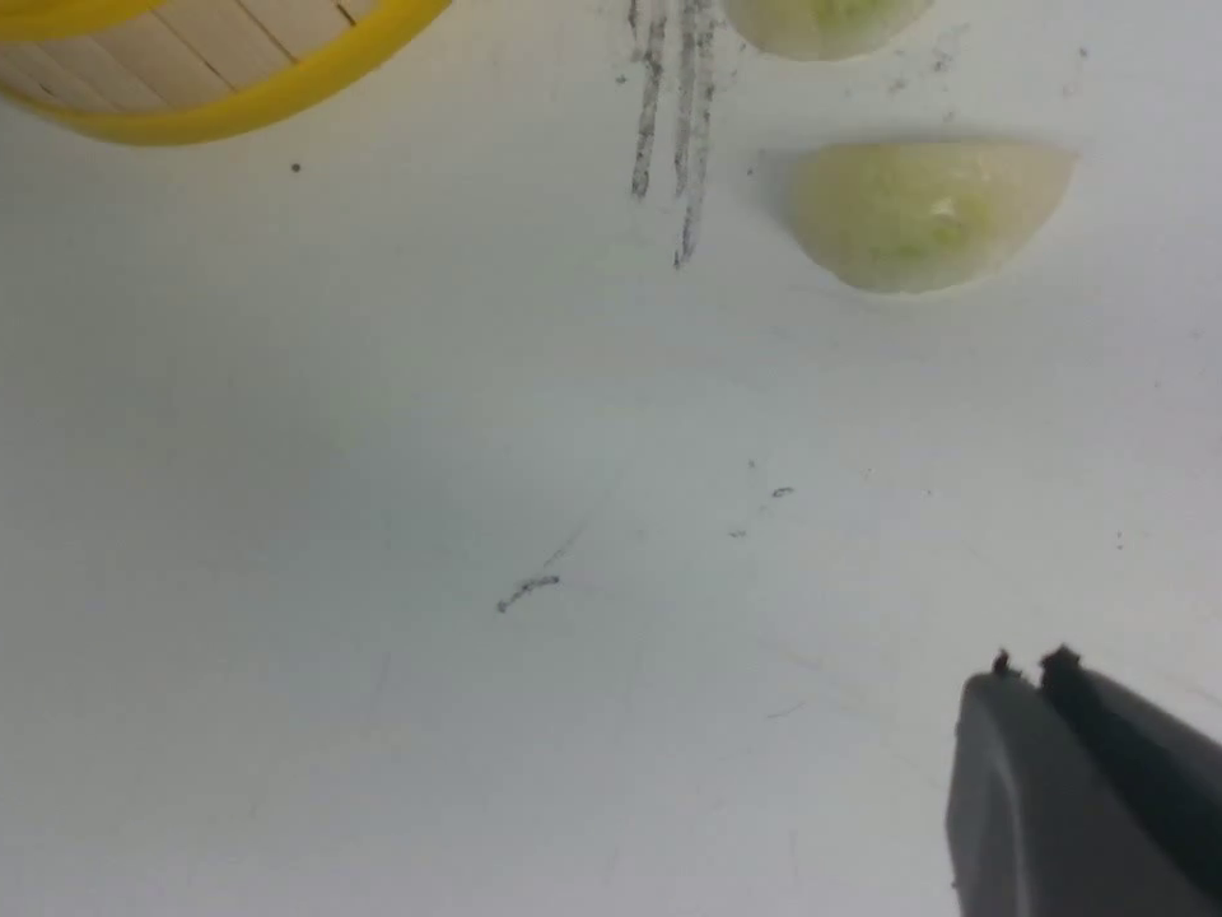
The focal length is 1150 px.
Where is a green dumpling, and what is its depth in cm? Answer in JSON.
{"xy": [931, 210], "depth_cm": 22.9}
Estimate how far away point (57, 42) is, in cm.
26.2
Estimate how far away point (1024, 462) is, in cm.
22.8
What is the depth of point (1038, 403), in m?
0.229
